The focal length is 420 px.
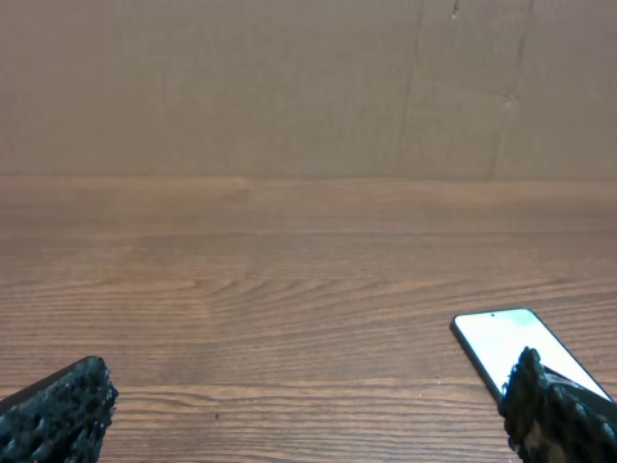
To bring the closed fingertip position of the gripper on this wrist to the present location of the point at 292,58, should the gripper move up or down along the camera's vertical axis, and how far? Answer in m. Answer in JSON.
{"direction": "up", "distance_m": 0.263}

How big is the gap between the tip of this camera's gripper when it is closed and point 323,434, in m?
0.197

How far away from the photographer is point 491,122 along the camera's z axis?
0.599 meters

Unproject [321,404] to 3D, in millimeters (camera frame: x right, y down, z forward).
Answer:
(9, 119, 286)

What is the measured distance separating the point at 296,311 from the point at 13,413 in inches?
12.01

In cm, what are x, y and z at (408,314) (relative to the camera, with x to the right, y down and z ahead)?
(8.8, 7.3, 36.6)

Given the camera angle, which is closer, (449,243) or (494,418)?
(494,418)

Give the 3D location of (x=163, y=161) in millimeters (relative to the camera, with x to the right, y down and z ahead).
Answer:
(-212, -103, 615)

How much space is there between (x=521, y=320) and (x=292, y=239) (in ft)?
0.794

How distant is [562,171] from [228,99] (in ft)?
1.696

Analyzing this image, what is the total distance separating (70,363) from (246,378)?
13.4 cm

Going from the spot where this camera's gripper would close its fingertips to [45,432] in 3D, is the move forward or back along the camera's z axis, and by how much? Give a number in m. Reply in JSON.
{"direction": "back", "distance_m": 0.021}

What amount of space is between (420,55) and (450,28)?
48 mm

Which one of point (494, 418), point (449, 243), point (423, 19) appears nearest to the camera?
point (494, 418)

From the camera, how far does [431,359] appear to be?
1.056 feet

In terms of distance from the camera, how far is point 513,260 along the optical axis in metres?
0.444

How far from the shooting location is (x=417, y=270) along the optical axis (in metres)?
0.425

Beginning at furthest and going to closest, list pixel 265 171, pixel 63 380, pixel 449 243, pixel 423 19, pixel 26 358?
pixel 265 171 → pixel 423 19 → pixel 449 243 → pixel 26 358 → pixel 63 380

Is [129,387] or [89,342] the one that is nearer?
[129,387]

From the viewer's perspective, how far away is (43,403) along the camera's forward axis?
0.073 metres

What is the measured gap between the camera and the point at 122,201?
1.799ft

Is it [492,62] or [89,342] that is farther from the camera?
[492,62]

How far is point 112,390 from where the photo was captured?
0.098m

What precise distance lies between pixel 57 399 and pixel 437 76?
59.1 cm

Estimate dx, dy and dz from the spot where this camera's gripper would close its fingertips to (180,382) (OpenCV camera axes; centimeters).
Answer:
(-9.2, 7.4, 20.4)

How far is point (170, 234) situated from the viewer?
18.84 inches

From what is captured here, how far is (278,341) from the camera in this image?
33.6 centimetres
